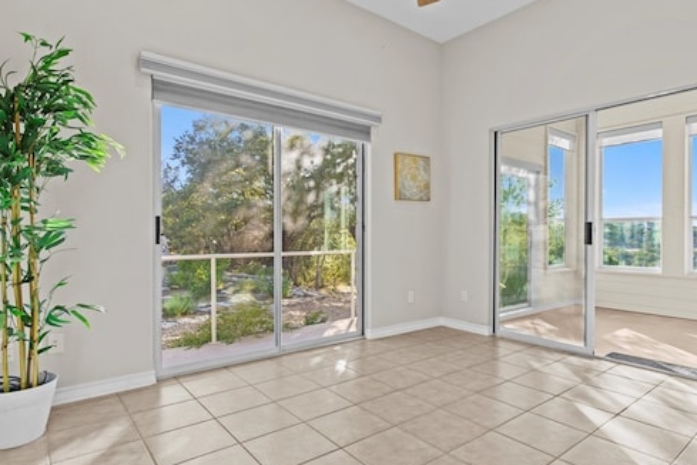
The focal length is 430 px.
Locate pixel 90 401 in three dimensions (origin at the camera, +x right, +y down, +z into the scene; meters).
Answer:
(-1.52, 1.00, 2.70)

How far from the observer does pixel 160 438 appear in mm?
2211

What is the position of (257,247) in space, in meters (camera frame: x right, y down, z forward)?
(-0.73, 0.12, 3.54)

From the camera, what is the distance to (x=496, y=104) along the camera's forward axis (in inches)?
161

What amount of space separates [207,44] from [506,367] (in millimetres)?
3245

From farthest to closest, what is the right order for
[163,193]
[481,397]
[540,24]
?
[540,24] > [163,193] > [481,397]

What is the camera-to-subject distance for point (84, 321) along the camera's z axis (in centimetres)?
218

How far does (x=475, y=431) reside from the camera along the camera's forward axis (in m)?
2.18

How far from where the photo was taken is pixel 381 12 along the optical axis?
13.2 ft

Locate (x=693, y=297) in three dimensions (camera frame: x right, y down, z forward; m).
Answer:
(4.03, 0.76, 4.72)

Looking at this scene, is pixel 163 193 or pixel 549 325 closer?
pixel 163 193

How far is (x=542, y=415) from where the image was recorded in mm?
2331

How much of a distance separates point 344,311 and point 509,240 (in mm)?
1769

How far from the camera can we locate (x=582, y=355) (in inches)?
135

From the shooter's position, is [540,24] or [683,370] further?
[540,24]

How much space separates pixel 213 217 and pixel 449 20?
2931 millimetres

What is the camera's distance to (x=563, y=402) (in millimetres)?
2493

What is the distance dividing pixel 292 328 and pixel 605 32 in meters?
3.56

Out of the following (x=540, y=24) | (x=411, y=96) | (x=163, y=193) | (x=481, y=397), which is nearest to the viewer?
(x=481, y=397)

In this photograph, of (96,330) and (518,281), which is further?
(518,281)

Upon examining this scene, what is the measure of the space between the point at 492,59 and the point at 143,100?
3.15 meters

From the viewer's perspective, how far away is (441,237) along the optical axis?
15.2ft

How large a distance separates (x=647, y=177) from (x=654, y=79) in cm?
284
